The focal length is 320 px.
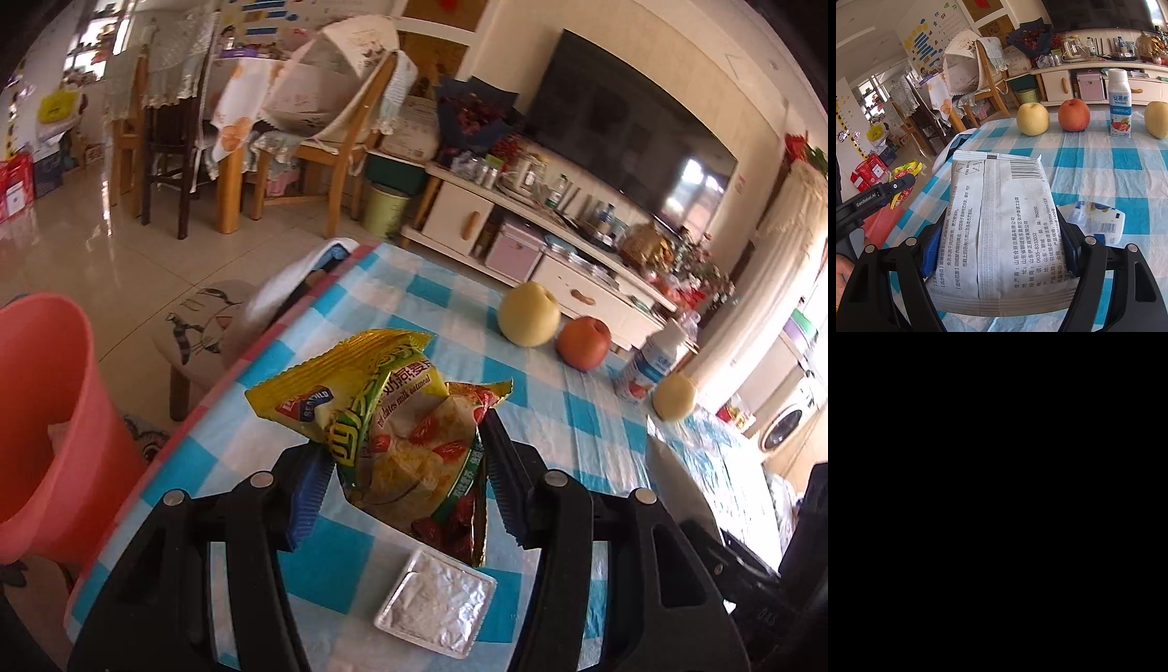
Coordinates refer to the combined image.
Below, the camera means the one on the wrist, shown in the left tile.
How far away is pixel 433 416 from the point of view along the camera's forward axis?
97mm

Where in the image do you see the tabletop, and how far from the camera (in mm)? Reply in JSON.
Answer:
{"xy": [585, 413], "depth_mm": 327}

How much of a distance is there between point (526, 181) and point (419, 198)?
525 millimetres

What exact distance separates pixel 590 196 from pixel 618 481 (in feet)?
5.247

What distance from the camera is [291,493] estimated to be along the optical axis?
70mm

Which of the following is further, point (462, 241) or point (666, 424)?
point (462, 241)

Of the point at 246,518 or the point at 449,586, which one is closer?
the point at 246,518

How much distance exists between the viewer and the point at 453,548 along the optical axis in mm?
80

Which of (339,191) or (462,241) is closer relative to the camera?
(339,191)

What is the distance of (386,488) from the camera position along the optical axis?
88mm

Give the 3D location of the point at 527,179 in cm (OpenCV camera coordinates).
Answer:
(53.4, -71.3, 123.3)

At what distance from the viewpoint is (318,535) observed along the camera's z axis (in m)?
0.158

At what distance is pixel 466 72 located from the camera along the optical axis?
3.790ft

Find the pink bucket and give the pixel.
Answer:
[47,394]

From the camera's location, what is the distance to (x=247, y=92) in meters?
0.782

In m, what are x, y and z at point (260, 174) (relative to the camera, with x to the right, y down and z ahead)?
(-0.669, -0.741, 1.190)

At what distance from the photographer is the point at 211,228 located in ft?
3.844

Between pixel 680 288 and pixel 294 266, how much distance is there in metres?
1.817

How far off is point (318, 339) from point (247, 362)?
2.78 inches
